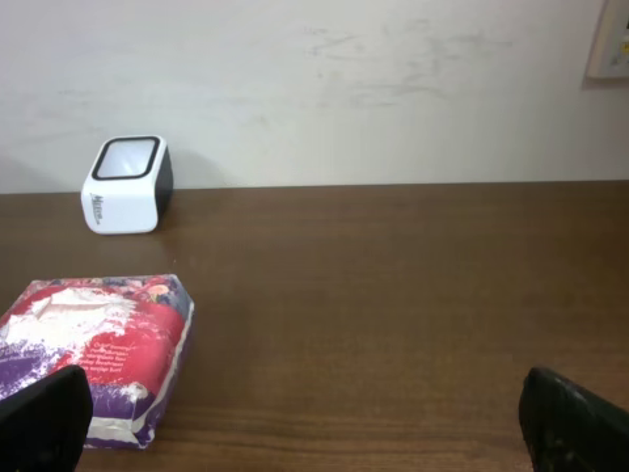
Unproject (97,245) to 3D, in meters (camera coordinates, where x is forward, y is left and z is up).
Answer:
(0.498, 0.260, -0.012)

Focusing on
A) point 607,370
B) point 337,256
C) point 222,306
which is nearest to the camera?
point 607,370

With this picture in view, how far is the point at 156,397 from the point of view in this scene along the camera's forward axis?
0.820 ft

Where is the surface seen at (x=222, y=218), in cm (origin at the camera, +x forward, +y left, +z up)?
(55.1, 12.1, 2.3)

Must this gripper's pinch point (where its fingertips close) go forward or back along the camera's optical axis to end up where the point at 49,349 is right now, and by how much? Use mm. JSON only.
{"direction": "forward", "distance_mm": 160}

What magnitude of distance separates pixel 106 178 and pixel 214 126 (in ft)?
0.548

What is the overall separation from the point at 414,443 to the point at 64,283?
10.81 inches

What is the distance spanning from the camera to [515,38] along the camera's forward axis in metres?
0.537

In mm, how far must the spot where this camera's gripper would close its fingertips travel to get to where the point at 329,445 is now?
200

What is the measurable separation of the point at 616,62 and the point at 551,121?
0.097 metres

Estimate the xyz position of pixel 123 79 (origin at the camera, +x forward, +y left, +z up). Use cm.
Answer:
(56.7, 26.0, 21.4)

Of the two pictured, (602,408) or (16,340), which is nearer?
(602,408)

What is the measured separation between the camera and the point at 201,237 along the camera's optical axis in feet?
1.664

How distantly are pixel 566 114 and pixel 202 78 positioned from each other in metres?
0.494

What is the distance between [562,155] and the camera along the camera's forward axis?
610mm

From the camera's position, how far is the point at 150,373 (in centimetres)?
25.1

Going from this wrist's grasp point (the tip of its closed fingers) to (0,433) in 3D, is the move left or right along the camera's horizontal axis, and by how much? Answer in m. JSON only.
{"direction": "left", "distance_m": 0.048}

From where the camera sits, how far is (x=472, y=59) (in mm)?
550

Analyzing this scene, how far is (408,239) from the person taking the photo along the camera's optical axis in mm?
490

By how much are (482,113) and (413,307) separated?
335 millimetres

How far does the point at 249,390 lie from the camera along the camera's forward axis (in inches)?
12.15

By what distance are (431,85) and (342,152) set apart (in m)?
0.147

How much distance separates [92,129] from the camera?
0.601 metres

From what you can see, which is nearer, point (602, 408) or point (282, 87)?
point (602, 408)

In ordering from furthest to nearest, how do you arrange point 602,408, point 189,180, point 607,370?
point 189,180
point 607,370
point 602,408

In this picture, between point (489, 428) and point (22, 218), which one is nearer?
point (489, 428)

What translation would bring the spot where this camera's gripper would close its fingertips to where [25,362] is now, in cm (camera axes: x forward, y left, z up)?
(15.5, 17.2, -4.2)
